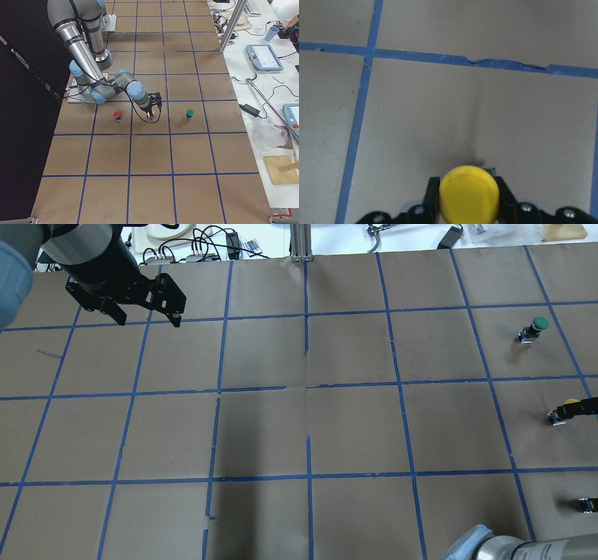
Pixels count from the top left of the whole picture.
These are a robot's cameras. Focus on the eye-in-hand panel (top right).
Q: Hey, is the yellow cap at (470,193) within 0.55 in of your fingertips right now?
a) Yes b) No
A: b) No
